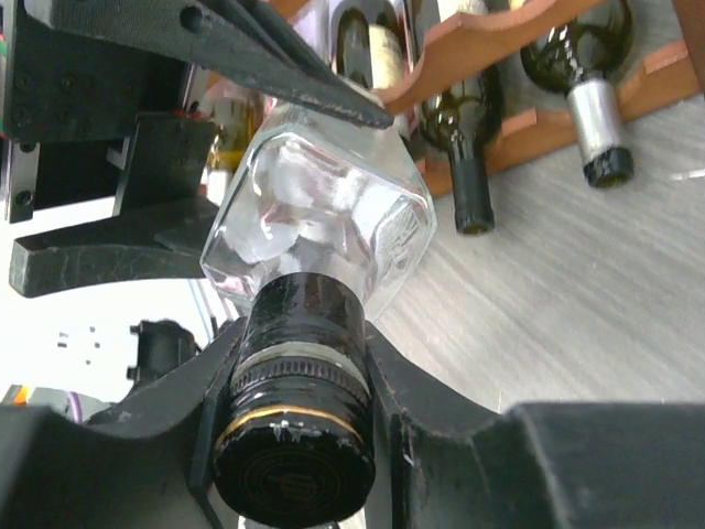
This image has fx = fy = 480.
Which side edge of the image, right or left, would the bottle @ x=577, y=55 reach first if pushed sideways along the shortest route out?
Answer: right
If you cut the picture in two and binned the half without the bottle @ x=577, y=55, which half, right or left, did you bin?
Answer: left
